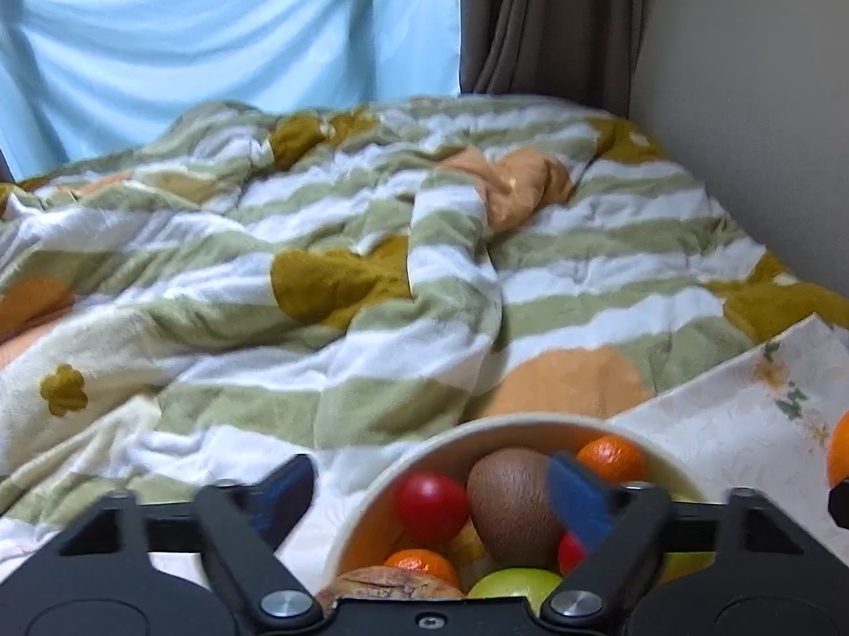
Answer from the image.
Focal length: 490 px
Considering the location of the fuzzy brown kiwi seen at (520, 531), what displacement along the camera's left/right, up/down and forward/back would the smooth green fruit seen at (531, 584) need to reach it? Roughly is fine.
0 mm to the left; 12 mm up; 27 mm forward
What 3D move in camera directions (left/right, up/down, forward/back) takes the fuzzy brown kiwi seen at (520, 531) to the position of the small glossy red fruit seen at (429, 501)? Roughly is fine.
38 mm to the left; 9 mm up; 15 mm forward
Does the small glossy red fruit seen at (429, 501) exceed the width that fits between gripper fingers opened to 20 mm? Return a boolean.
True
